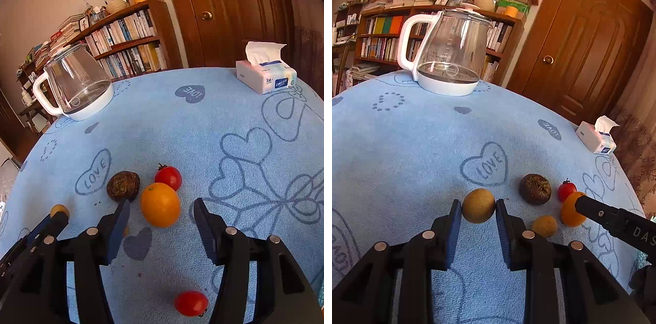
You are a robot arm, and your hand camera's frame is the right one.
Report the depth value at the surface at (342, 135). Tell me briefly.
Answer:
Somewhere near 0.131 metres.
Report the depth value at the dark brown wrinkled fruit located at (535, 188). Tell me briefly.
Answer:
Somewhere near 0.179 metres.
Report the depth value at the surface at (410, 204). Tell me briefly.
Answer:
Somewhere near 0.126 metres.
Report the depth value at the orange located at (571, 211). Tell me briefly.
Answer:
Somewhere near 0.166 metres.
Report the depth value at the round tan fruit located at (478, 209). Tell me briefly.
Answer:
Somewhere near 0.115 metres.
